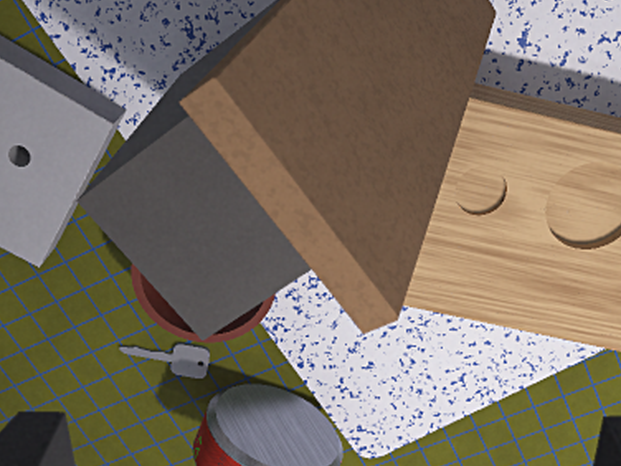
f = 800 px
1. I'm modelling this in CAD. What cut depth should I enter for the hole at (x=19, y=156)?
Around 16 millimeters.
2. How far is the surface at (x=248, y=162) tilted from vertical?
Around 71°.
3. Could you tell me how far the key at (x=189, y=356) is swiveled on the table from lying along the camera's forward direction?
Around 81°.
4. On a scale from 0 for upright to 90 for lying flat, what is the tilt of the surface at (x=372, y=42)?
Around 19°.
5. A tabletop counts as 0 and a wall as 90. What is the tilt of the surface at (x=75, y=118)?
Around 0°.
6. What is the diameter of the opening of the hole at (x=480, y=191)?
Around 26 millimeters.
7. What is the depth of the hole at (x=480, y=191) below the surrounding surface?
Around 3 millimeters.
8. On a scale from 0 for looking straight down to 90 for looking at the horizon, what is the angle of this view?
Around 22°.
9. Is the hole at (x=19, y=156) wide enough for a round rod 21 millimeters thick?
No.
